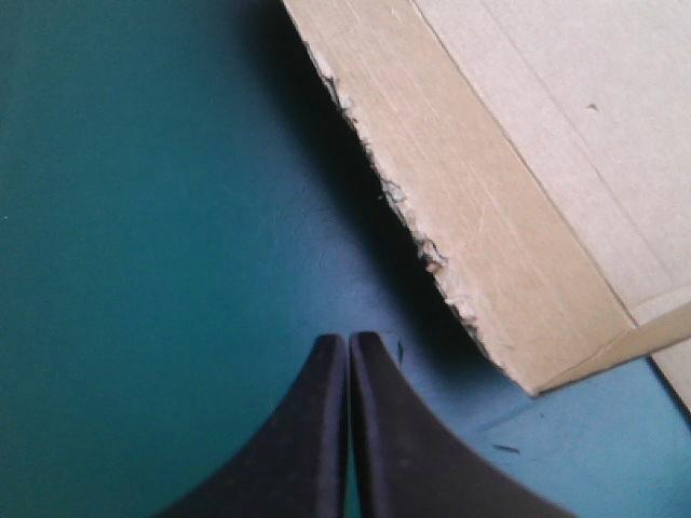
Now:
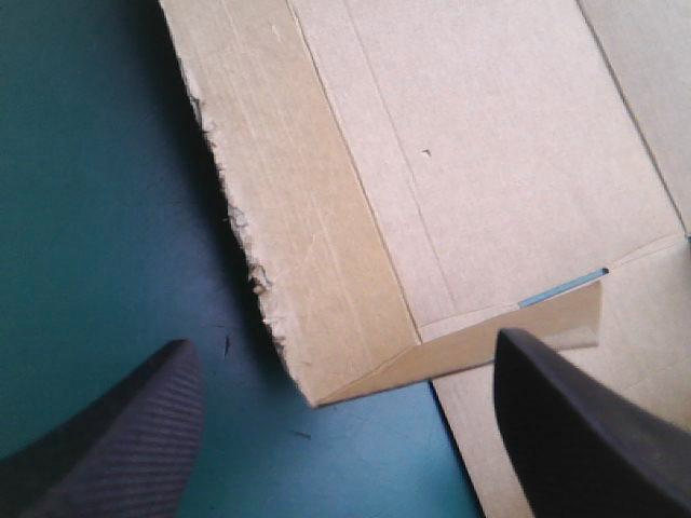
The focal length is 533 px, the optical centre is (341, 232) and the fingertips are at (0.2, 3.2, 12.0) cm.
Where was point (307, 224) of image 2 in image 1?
[472, 194]
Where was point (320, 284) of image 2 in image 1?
[502, 258]
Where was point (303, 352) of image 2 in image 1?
[502, 334]
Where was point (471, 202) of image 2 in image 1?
[663, 153]
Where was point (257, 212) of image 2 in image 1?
[414, 184]
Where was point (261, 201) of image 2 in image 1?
[416, 172]
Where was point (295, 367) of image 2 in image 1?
[496, 351]
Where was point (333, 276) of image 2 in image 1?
[515, 250]
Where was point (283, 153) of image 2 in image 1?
[429, 125]
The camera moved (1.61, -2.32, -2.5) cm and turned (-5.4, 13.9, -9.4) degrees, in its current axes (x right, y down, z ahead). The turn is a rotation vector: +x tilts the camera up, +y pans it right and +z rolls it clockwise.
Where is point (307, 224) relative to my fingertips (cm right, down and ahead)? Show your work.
In image 1: (472, 194)
Lens distortion: small
Corrected for the turn = (472, 194) rotated by (5.4, -13.9, 9.4) degrees = (350, 156)
Disparity in y = 156 - 224 = -68 px
Pixels from centre = 156 - 232 = -76 px
Depth = (focal length * move down - pixels from centre * move ahead) / disparity = (533 * (-2.32) - (-76) * (-2.5)) / (-68) = (-1236.56 - 190) / (-68) = -1426.56 / (-68) = 21.0 cm
Right of the camera = (x - centre x) * depth / focal length = (307 - 341) * 21.0 / 533 = -1.3 cm
Down from the camera = (y - centre y) * depth / focal length = (224 - 232) * 21.0 / 533 = -0.3 cm
From the fingertips = (right, down, depth) - fingertips = (-1.3, -0.3, 21.0) - (0.2, 3.2, 12.0) = (-1.5, -3.5, 9.0) cm
Between the fingers? no
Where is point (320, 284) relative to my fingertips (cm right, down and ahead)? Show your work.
In image 1: (502, 258)
Lens distortion: small
Corrected for the turn = (502, 258) rotated by (5.4, -13.9, 9.4) degrees = (366, 222)
Disparity in y = 222 - 284 = -62 px
Pixels from centre = 222 - 232 = -10 px
Depth = (focal length * move down - pixels from centre * move ahead) / disparity = (533 * (-2.32) - (-10) * (-2.5)) / (-62) = (-1236.56 - 25) / (-62) = -1261.56 / (-62) = 20.3 cm
Right of the camera = (x - centre x) * depth / focal length = (320 - 341) * 20.3 / 533 = -0.8 cm
Down from the camera = (y - centre y) * depth / focal length = (284 - 232) * 20.3 / 533 = 2.0 cm
From the fingertips = (right, down, depth) - fingertips = (-0.8, 2.0, 20.3) - (0.2, 3.2, 12.0) = (-1.0, -1.2, 8.3) cm
Between the fingers? no
